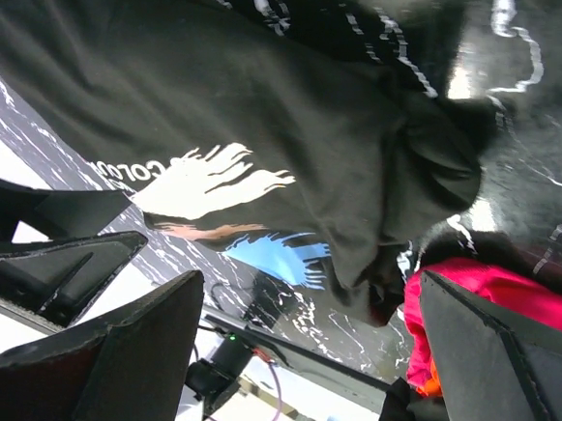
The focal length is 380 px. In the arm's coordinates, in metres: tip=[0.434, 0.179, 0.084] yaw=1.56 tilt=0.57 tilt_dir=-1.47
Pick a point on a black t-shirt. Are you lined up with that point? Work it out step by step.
Black t-shirt: at (246, 137)
Going straight down, the gripper lands at: (347, 222)
Gap right in the picture ≈ -0.053 m
Gap up in the picture ≈ 0.021 m
Picture right, in the arm's axes = (cos(yaw), sin(yaw)) = (cos(1.56), sin(1.56)) = (0.011, 1.000)
Picture up, in the arm's axes = (-sin(yaw), cos(yaw)) = (-1.000, 0.011)
Move = gap right × picture right + gap up × picture up = -0.053 × (0.011, 1.000) + 0.021 × (-1.000, 0.011) = (-0.022, -0.053) m
Target = tip + move = (0.434, 0.179) + (-0.022, -0.053) = (0.412, 0.126) m
Distance to move = √((-0.022)² + (-0.053)²) = 0.057 m
Lined up (within 0.02 m)? 0.057 ≥ 0.02, so no
